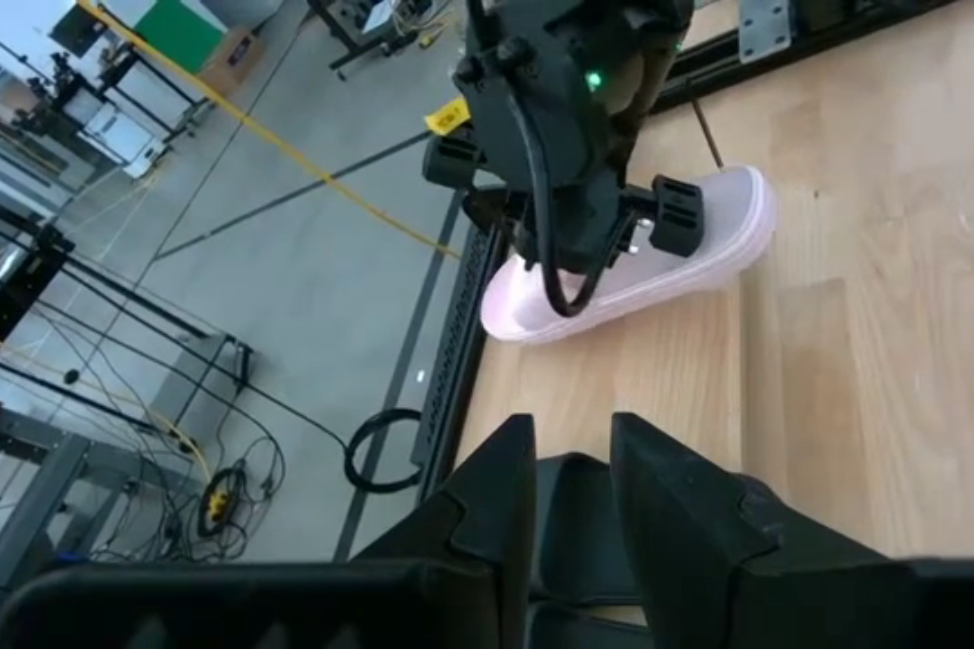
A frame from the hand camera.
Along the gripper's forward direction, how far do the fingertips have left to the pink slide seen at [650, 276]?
11.9 inches
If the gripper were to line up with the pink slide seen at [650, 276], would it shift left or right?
Right
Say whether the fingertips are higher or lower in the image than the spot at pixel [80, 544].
Higher
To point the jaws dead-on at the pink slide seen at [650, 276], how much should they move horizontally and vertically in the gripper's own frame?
Right: 3.3 inches, then down: 1.9 inches
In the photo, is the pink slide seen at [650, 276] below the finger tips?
No
